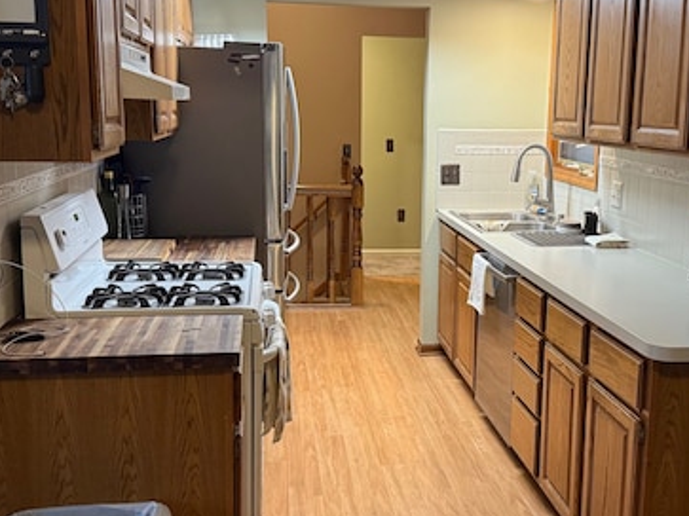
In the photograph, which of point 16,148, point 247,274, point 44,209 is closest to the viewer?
point 16,148

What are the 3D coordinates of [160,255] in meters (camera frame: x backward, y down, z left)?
(-3.42, -0.01, 0.73)

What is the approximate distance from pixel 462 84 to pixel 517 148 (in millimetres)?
498

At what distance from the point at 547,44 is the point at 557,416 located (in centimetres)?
267

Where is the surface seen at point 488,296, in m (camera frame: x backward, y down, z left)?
(-3.74, 0.17, -0.65)

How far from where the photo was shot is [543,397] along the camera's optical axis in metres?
3.06

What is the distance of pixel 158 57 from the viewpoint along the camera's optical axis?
10.8 feet

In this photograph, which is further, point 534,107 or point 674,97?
point 534,107

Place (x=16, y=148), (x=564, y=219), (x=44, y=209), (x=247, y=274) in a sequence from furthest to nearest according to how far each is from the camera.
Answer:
(x=564, y=219) → (x=247, y=274) → (x=44, y=209) → (x=16, y=148)

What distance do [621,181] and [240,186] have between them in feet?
5.68

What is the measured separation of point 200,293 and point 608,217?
214 centimetres

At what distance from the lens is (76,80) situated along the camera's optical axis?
201 cm

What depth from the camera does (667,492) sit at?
7.43ft

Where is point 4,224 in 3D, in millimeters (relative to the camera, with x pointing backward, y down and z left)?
(-2364, -90, 916)

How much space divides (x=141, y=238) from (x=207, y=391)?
5.98 feet

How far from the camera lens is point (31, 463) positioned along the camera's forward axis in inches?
82.9

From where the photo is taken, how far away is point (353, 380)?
4662mm

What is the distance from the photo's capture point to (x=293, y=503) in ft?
10.6

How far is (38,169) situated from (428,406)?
2303mm

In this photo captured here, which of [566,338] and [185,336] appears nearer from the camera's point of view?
[185,336]

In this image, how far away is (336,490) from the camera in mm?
3339

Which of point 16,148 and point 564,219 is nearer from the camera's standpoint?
point 16,148

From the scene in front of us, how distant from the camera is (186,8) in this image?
4437 millimetres
